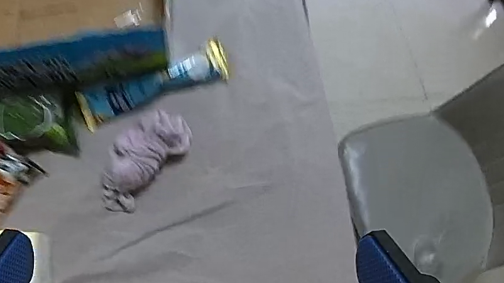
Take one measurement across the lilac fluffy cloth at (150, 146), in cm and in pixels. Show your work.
Real size ≈ 12.4 cm
Opposite edges: (103, 198), (179, 115)
Size in pixels = √((179 − 103)² + (198 − 115)²) = 113 px
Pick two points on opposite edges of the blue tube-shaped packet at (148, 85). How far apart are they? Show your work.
Real size ≈ 18.4 cm
Opposite edges: (82, 111), (226, 56)
Size in pixels = √((226 − 82)² + (111 − 56)²) = 154 px
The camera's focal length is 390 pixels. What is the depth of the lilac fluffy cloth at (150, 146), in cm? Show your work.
Depth = focal length × real size ÷ size in pixels = 390 × 12.4 ÷ 113 = 42.8 cm
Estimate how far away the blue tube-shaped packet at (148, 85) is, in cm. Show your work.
Depth = focal length × real size ÷ size in pixels = 390 × 18.4 ÷ 154 = 46.6 cm
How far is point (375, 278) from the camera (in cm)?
10.0
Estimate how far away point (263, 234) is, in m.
0.390
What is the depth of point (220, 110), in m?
0.440
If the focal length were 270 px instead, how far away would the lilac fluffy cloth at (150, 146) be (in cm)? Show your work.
Depth = focal length × real size ÷ size in pixels = 270 × 12.4 ÷ 113 = 29.6 cm
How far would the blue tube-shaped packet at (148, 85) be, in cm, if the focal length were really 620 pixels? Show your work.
Depth = focal length × real size ÷ size in pixels = 620 × 18.4 ÷ 154 = 74.1 cm
